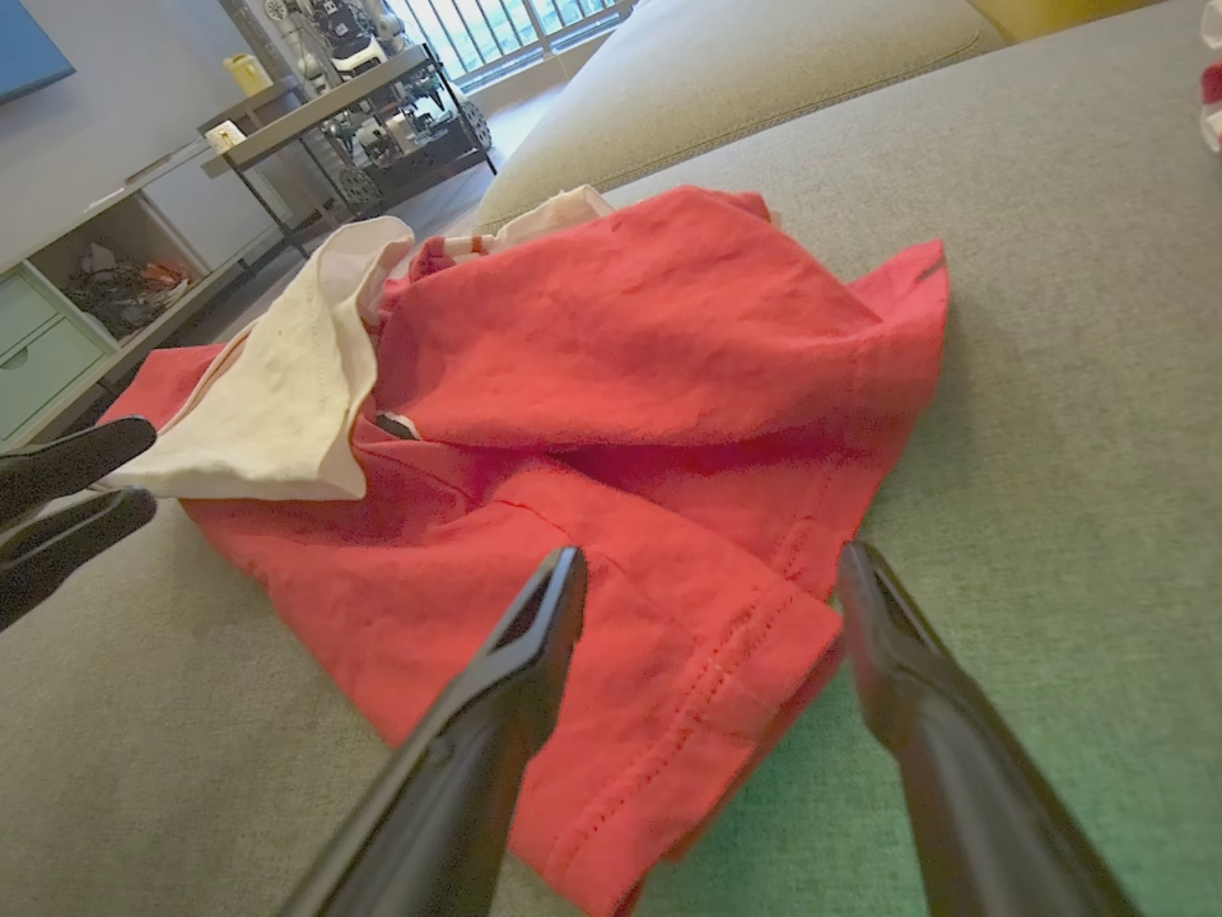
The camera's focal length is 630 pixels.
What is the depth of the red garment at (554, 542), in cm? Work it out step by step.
Physical size ≈ 15.9 cm
Opposite edges: (382, 733), (811, 259)
Size in pixels = √((811 − 382)² + (733 − 259)²) = 639 px
Distance = focal length × physical size / size in pixels = 630 × 15.9 / 639 = 15.7 cm
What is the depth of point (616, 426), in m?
0.164
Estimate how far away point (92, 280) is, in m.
2.061
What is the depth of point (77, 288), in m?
2.017
